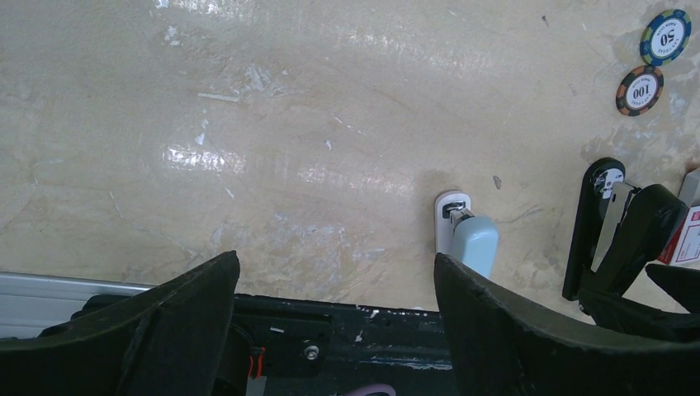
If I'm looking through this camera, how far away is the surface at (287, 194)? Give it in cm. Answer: 27.4 centimeters
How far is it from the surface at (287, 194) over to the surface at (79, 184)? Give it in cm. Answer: 14.3 centimeters
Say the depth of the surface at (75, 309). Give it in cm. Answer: 28.1 centimeters
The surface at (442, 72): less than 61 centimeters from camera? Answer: Yes
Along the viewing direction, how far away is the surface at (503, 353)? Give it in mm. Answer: 81 millimeters
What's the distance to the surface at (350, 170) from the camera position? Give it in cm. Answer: 27.4 centimeters
